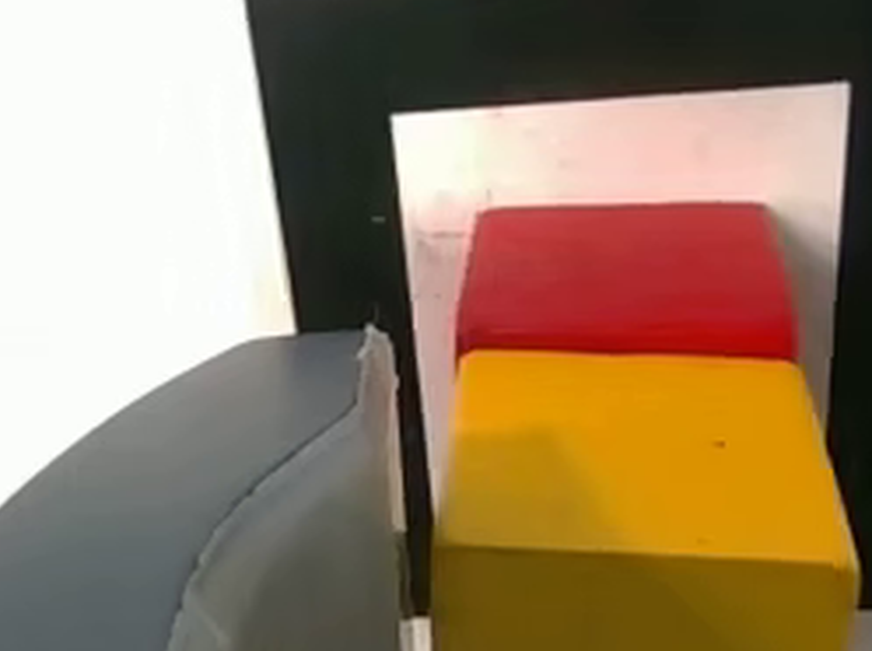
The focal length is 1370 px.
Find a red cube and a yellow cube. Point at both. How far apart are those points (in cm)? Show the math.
Red cube: at (677, 278), depth ≈ 17.2 cm
Yellow cube: at (646, 575), depth ≈ 12.7 cm
Difference in the image plane ≈ 3.6 cm
Depth difference = 17.2 − 12.7 = 4.5 cm
Straight-line distance = √(difference in the image plane² + depth difference²) = √(3.6² + 4.5²) = 5.8 cm
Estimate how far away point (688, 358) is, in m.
0.16
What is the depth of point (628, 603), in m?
0.13
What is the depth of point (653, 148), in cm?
18.7
